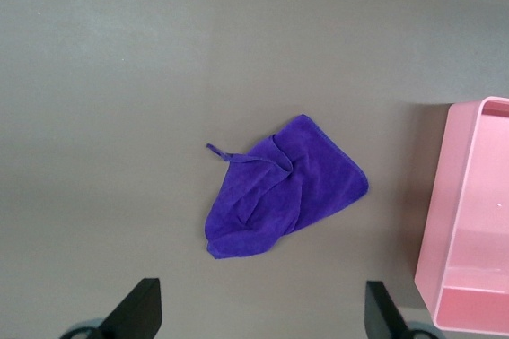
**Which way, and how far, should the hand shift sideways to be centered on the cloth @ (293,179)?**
right: 2.1cm

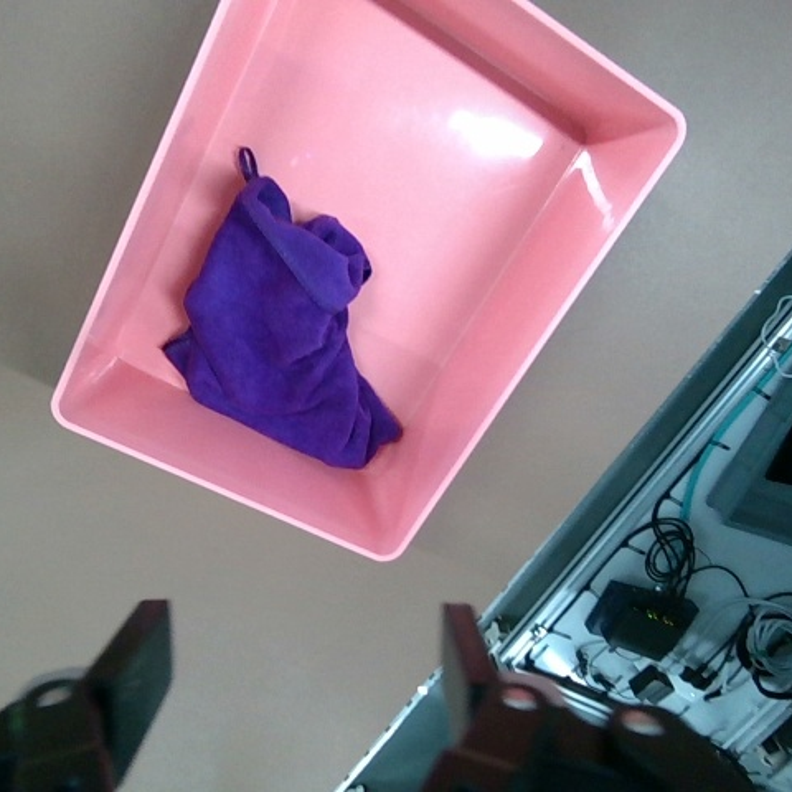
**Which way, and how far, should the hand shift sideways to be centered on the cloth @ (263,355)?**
left: 5.0cm

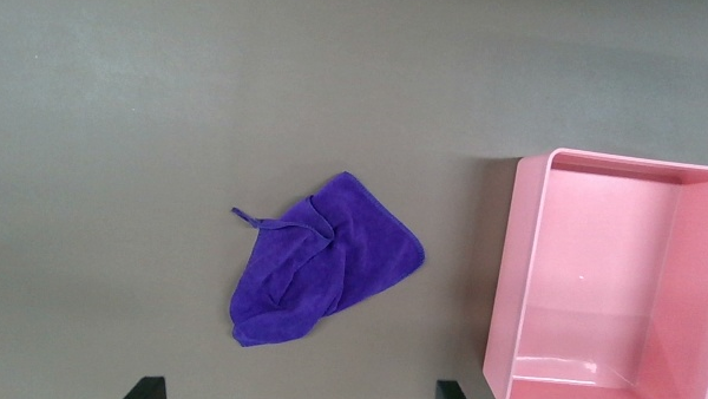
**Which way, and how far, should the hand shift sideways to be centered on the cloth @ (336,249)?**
right: 1.6cm

